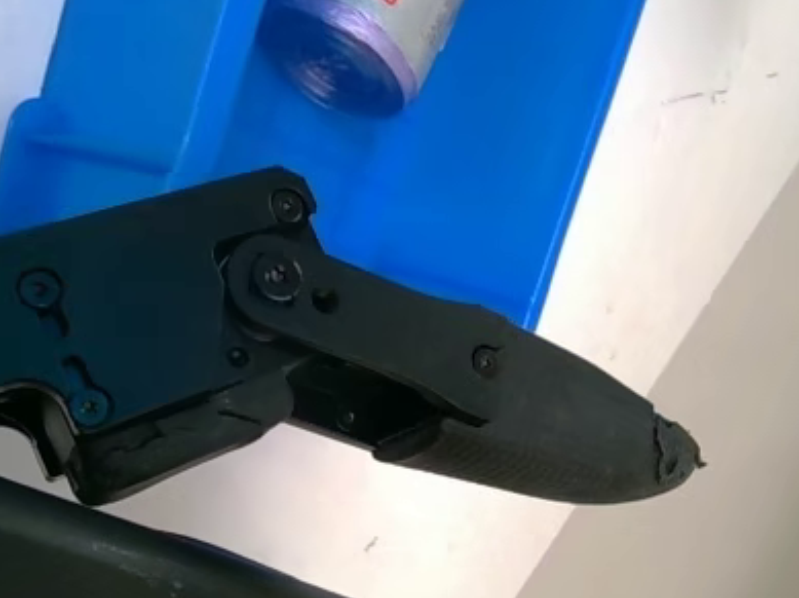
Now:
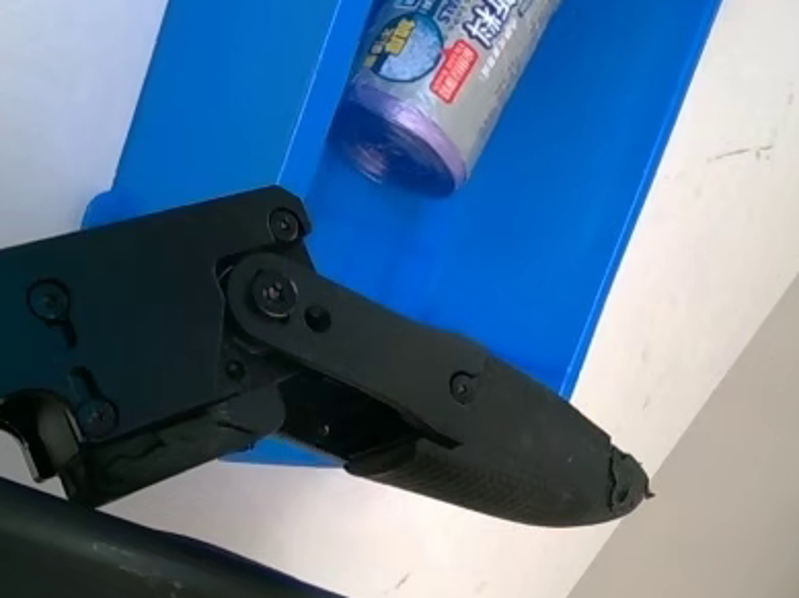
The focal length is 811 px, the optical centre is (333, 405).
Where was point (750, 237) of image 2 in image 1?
[709, 185]
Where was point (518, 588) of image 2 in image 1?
[491, 551]
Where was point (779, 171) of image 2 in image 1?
[735, 117]
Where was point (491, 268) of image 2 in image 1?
[447, 202]
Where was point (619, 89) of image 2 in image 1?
[572, 5]
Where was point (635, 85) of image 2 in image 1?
out of view
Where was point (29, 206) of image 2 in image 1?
out of view
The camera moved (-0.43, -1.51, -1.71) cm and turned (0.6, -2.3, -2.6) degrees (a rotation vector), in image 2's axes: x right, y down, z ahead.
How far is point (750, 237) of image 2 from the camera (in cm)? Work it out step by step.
Match in image 1: (709, 185)
Lens distortion: small
Corrected for the turn = (709, 185) rotated by (-0.6, 2.3, 2.6) degrees = (758, 208)
Shift in y = 208 - 237 = -29 px
Pixels from centre = 208 - 405 = -197 px
Depth = (focal length * move down - pixels from centre * move ahead) / shift = (811 * (-1.51) - (-197) * (-1.71)) / (-29) = (-1224.61 - 336.87) / (-29) = -1561.48 / (-29) = 53.8 cm
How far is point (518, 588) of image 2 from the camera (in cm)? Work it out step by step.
Match in image 1: (491, 551)
Lens distortion: small
Corrected for the turn = (491, 551) rotated by (-0.6, 2.3, 2.6) degrees = (518, 569)
Shift in y = 569 - 588 = -19 px
Pixels from centre = 569 - 405 = 164 px
Depth = (focal length * move down - pixels from centre * move ahead) / shift = (811 * (-1.51) - 164 * (-1.71)) / (-19) = (-1224.61 - (-280.44)) / (-19) = -944.17 / (-19) = 49.7 cm
